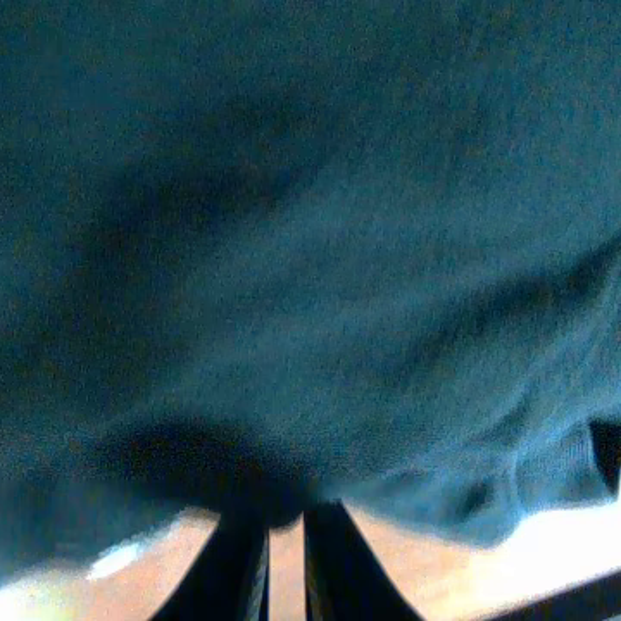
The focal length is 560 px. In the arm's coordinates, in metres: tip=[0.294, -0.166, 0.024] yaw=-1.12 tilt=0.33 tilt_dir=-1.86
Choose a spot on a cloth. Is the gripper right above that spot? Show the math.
Cloth: at (264, 257)
Spot straight below the gripper: (254, 393)
Gap right in the picture ≈ 0.005 m
Gap up in the picture ≈ 0.028 m
Picture right, in the arm's axes = (cos(yaw), sin(yaw)) = (cos(-1.12), sin(-1.12)) = (0.436, -0.900)
Picture up, in the arm's axes = (-sin(yaw), cos(yaw)) = (0.900, 0.436)
Move = gap right × picture right + gap up × picture up = 0.005 × (0.436, -0.900) + 0.028 × (0.900, 0.436) = (0.027, 0.008) m
Target = tip + move = (0.294, -0.166) + (0.027, 0.008) = (0.321, -0.158) m
Distance to move = √(0.027² + 0.008²) = 0.028 m
Lined up (within 0.02 m)? 0.028 ≥ 0.02, so no
